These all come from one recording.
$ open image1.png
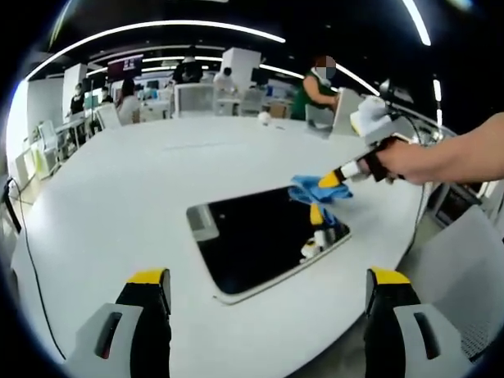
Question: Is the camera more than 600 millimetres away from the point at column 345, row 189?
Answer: No

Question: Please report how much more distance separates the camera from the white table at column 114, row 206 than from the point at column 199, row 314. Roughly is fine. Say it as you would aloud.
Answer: One hundred nine millimetres

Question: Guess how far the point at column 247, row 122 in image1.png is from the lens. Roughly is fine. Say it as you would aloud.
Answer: Nine hundred seventy-five millimetres

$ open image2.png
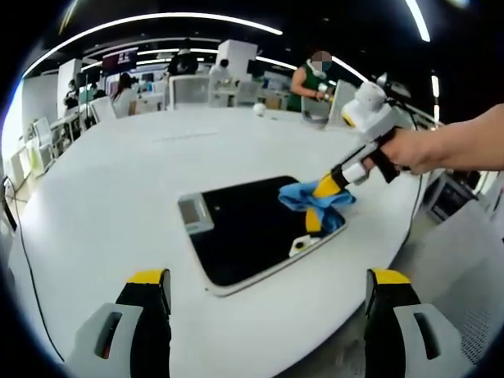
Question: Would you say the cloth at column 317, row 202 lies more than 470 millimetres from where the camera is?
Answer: No

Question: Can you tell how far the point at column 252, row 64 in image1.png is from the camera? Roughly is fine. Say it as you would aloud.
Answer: Four thousand eight hundred fourteen millimetres

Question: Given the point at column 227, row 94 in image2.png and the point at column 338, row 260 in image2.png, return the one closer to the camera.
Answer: The point at column 338, row 260 in image2.png

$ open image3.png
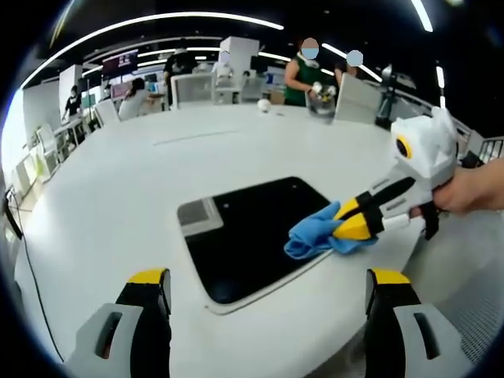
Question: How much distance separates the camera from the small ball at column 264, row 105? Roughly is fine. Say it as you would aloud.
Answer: Nine hundred seventy-three millimetres

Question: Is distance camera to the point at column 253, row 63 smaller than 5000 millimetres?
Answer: Yes

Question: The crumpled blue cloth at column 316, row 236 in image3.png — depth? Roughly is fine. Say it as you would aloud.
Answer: One hundred eighty-five millimetres

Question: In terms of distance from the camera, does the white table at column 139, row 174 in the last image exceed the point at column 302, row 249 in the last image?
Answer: Yes

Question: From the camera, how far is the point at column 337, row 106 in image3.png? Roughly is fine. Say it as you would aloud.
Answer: One thousand thirty-two millimetres

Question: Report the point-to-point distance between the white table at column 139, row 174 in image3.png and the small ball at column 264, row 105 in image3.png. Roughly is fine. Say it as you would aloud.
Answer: Eight hundred sixty-eight millimetres

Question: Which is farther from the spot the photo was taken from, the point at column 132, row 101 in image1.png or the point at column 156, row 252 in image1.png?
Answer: The point at column 132, row 101 in image1.png

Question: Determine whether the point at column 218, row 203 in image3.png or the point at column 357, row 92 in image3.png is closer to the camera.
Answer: The point at column 218, row 203 in image3.png

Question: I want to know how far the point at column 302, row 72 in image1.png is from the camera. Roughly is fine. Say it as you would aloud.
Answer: Five thousand one hundred seventy-five millimetres

